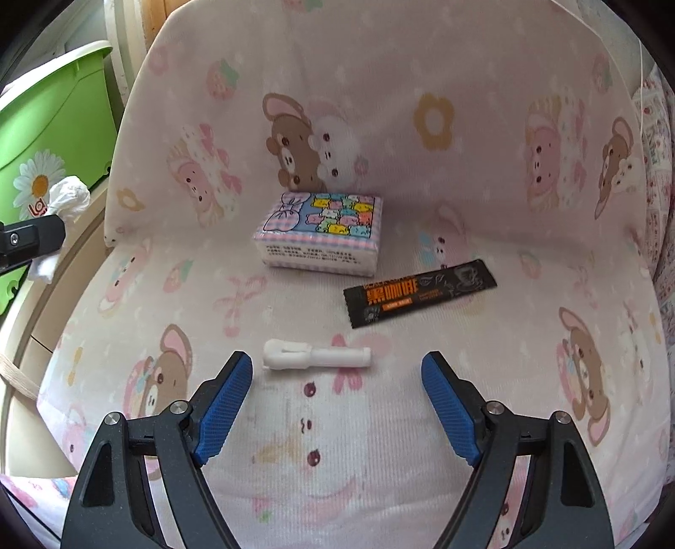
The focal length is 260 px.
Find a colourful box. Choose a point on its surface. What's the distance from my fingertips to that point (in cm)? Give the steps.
Where the fingertips would meet: at (339, 356), depth ~ 12.9 cm
Colourful box: at (308, 231), depth ~ 14.3 cm
Ahead = object depth - fingertip depth = 14.3 - 12.9 = 1.4 cm
Right of the fingertips ~ -1.7 cm
Down from the fingertips ~ -6.7 cm
Distance = sqrt(ahead**2 + right**2 + down**2) = sqrt(1.4**2 + (-1.7)**2 + (-6.7)**2) = 7.1 cm
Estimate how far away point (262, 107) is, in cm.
13.6
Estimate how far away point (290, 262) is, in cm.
15.7
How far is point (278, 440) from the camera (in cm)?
10.2
